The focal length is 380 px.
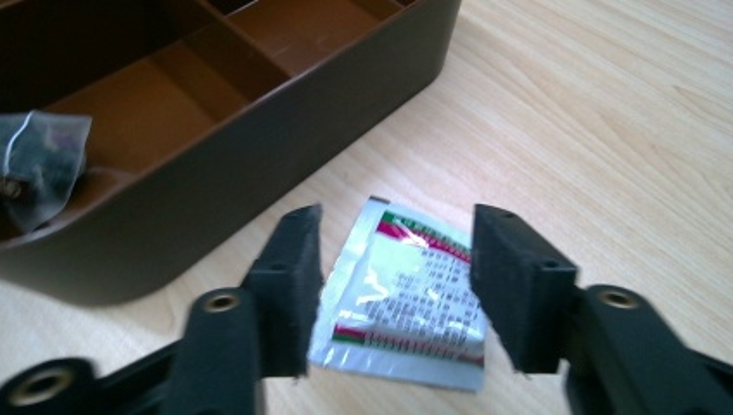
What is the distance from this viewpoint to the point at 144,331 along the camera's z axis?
0.154 metres

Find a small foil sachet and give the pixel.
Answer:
[407,294]

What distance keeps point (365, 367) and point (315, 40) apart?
19.1 centimetres

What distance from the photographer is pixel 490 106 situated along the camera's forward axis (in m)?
0.220

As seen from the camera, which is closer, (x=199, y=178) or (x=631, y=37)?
(x=199, y=178)

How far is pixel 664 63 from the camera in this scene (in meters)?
0.245

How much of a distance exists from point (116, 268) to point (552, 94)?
241 mm

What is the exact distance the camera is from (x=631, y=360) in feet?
0.169

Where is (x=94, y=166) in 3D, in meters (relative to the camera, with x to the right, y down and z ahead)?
(-0.134, -0.020, 0.183)

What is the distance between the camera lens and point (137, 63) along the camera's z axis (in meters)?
0.214

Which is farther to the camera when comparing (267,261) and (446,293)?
(446,293)

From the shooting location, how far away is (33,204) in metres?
0.159

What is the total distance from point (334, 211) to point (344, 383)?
77 millimetres

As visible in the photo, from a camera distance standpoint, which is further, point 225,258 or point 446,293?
point 225,258

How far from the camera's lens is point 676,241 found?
18.6 cm

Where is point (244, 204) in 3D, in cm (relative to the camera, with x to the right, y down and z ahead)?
(-5.3, -0.1, 16.4)

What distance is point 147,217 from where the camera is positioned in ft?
0.413

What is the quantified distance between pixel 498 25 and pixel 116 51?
9.25 inches
